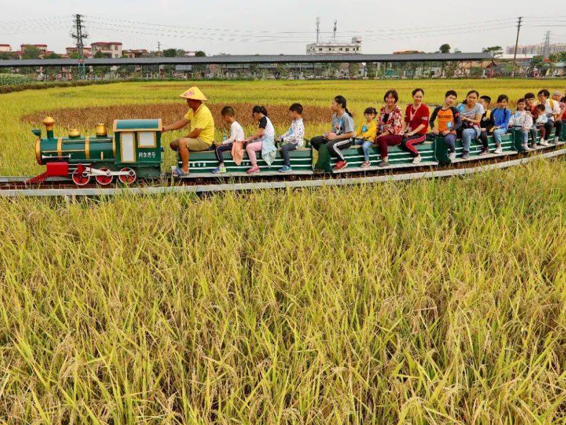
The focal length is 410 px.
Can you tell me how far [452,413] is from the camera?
193 cm

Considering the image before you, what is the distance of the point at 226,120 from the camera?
595 cm

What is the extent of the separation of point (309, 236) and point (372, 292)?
110cm

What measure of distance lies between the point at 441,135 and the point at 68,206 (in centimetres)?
570

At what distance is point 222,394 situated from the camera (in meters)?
2.19

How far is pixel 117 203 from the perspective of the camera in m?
4.83

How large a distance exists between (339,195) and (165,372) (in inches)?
132

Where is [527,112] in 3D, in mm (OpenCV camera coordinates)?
(4671, -1922, 7941)

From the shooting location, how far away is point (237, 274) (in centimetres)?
314

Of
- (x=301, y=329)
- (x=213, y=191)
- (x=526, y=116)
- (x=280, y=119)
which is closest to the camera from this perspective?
(x=301, y=329)

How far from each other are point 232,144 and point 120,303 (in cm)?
353

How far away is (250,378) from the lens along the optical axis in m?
2.28

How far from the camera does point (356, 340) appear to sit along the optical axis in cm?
250

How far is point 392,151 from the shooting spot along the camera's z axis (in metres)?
6.55

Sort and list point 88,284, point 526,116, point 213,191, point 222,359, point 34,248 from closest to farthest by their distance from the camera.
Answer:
point 222,359 < point 88,284 < point 34,248 < point 213,191 < point 526,116

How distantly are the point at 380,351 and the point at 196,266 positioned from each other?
1588mm

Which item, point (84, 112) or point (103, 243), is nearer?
point (103, 243)

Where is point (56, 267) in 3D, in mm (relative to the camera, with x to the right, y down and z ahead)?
(-1903, 458, 3410)

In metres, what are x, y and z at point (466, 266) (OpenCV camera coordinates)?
(1.42, 0.42, 3.22)

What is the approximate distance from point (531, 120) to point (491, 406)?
7380 mm

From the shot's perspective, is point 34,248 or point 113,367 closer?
point 113,367

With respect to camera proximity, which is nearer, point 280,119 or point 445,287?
point 445,287

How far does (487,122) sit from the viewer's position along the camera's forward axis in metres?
7.73
